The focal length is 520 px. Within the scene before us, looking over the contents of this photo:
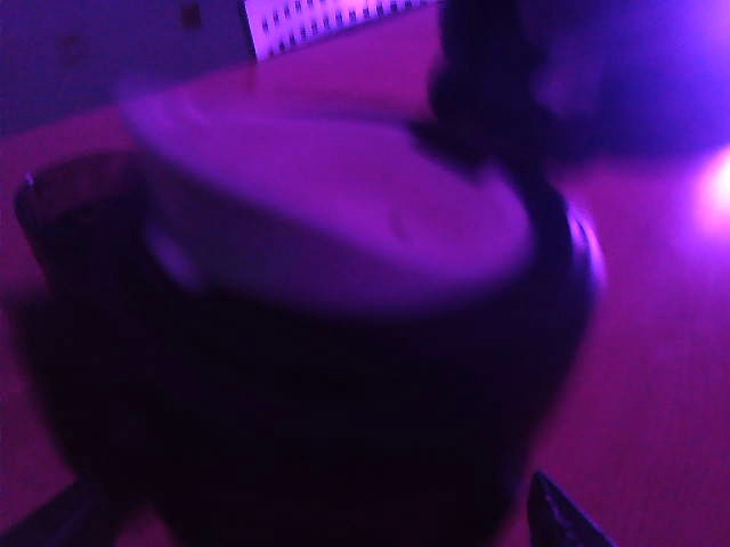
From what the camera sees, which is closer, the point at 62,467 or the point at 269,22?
the point at 62,467

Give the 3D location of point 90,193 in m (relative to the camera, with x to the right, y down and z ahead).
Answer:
(-0.148, -0.041, 0.274)

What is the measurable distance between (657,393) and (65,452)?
324 millimetres

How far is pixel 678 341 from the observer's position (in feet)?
1.125

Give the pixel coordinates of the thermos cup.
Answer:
[342,342]

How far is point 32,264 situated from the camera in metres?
0.359

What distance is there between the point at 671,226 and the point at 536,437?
27.2 centimetres

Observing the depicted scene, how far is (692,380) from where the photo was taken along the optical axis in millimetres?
318

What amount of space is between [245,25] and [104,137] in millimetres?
287

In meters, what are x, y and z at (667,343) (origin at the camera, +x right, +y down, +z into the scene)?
(0.193, 0.047, 0.340)

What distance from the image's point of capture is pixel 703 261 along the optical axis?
41.3 cm

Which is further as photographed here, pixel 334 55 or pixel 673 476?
pixel 334 55

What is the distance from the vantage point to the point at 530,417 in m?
0.290

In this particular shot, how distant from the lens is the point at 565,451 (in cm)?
27.5

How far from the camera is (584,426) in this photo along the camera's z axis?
0.943 feet

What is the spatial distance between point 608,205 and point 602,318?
156 mm

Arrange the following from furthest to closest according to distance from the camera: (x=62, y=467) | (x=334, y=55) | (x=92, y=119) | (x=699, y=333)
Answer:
(x=334, y=55) > (x=92, y=119) > (x=699, y=333) > (x=62, y=467)

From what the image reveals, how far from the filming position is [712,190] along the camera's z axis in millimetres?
504
